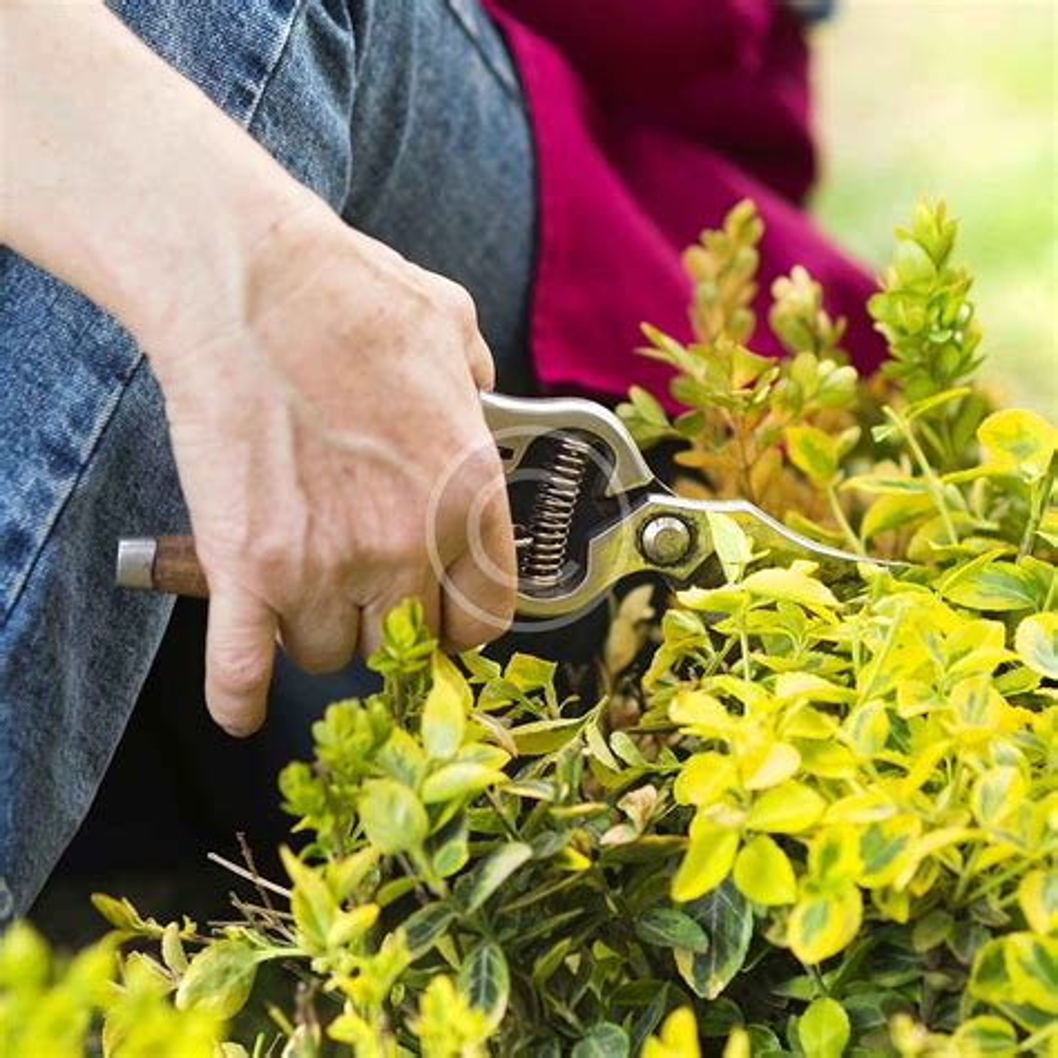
Prompt: distance the curved metal blade at pixel (786,530) and the pruning shears at pixel (559,514)
(in centimetres)
Response: 6.1 cm

Prompt: Give your best guess for how wide the pruning shears at pixel (559,514) is. (in centimetres)
Response: 5.4 cm

Prompt: Work out how long the pruning shears at pixel (559,514) is. (in centimetres)
Response: 19.2 cm

Prompt: What's the minimum gripper opening that fits around the metal spring at pixel (554,512), in centimetres?
Response: 1.0 cm

